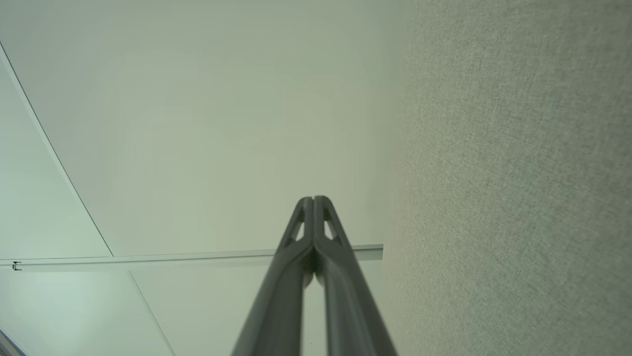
For the spot at pixel (57,135) versus the spot at pixel (131,42), the deeper object is the spot at pixel (57,135).
Straight-line distance, the spot at pixel (57,135) to the spot at pixel (601,18): 90cm.
Between the spot at pixel (283,96) and the spot at pixel (601,18), the lens is nearest to the spot at pixel (601,18).
